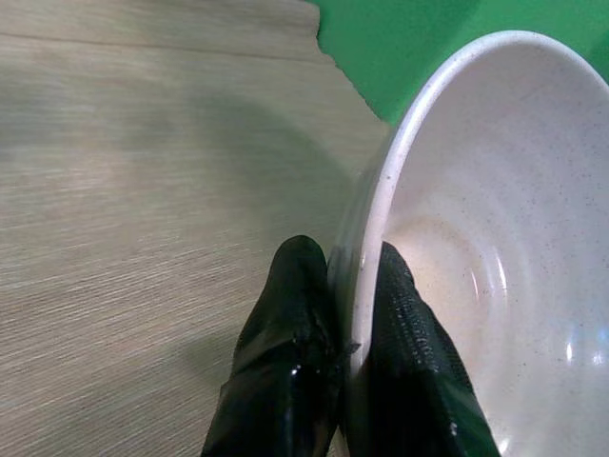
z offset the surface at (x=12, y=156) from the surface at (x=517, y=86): 0.07 m
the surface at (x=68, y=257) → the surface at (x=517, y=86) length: 0.18 m
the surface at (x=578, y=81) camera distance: 0.11 m
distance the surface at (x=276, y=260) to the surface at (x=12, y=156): 0.17 m
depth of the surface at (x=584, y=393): 0.15 m
